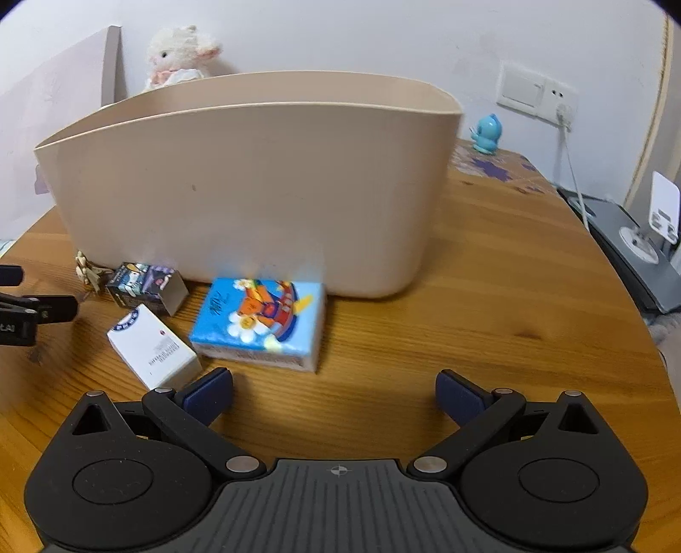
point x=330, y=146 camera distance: 11.8 cm
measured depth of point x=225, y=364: 16.1 cm
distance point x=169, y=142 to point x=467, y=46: 55.0 cm
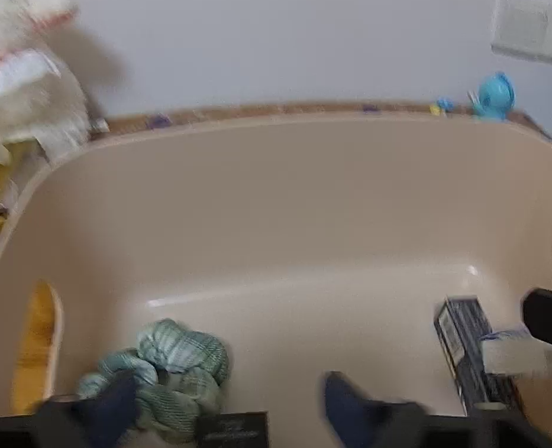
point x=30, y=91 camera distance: 33.6 cm
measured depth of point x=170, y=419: 18.1 cm
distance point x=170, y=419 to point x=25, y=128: 30.3 cm
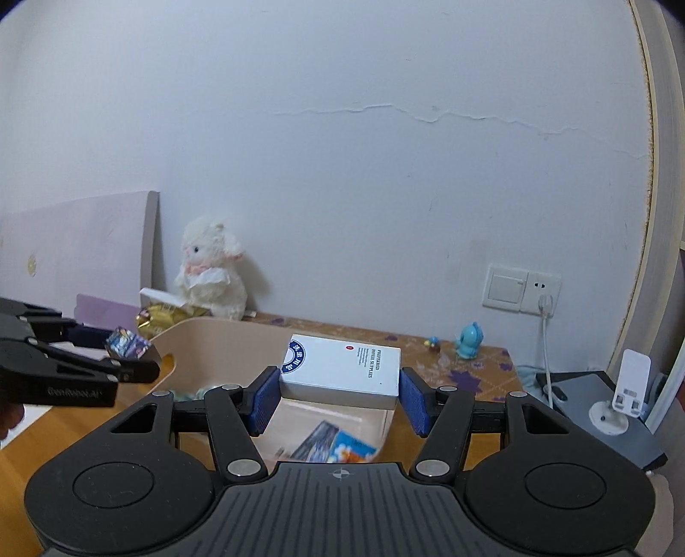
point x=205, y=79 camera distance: 57.7 cm
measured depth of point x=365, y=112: 54.5 cm
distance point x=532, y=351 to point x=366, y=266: 42.4 cm
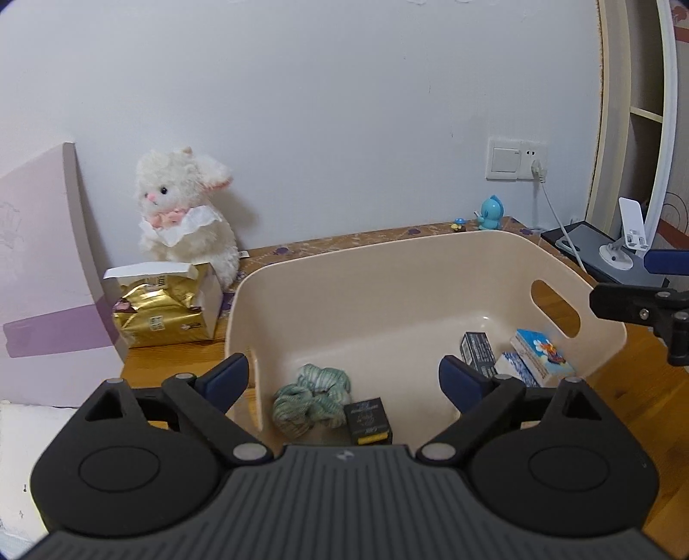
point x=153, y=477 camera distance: 4.5 cm
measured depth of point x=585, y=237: 62.1 cm
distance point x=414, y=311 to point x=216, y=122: 42.1 cm
